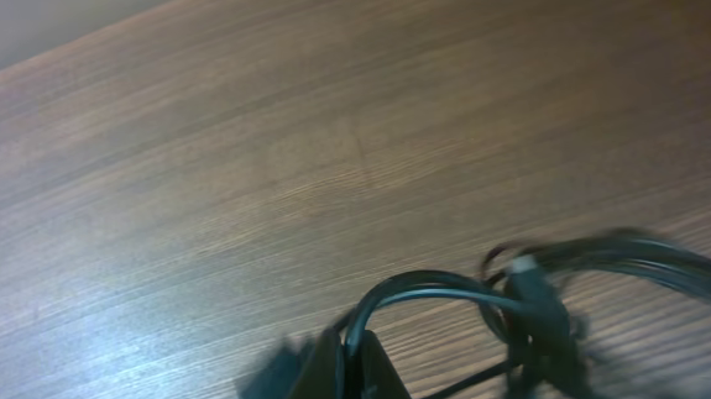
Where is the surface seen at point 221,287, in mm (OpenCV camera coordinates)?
(-130, 85, 387)

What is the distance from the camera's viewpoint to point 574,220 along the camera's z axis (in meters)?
0.36

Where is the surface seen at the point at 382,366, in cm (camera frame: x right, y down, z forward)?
(0.5, 3.0, 7.2)

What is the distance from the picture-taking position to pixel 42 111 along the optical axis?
0.51 meters

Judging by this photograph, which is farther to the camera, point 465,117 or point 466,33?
point 466,33

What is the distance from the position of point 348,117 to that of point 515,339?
10.53 inches

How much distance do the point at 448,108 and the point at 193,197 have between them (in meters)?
0.29

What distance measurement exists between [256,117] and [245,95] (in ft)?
0.12

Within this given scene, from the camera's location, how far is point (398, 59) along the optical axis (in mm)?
451

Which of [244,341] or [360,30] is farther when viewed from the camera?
[360,30]

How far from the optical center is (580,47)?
419 mm

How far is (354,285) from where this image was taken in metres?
0.37

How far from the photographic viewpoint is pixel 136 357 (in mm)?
375

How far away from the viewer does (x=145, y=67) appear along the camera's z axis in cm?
51.2

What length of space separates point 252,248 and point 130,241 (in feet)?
0.46

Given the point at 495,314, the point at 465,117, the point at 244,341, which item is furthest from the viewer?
the point at 465,117

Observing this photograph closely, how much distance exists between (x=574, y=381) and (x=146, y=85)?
553 mm

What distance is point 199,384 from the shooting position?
356 millimetres

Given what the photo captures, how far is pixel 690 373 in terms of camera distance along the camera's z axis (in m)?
0.30

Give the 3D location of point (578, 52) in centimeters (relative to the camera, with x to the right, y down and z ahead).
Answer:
(23.2, -15.3, 41.8)

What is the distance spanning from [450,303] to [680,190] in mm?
225

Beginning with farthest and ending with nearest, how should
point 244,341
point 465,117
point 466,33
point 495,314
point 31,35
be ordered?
point 31,35 → point 466,33 → point 465,117 → point 244,341 → point 495,314

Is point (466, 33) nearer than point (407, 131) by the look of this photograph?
No
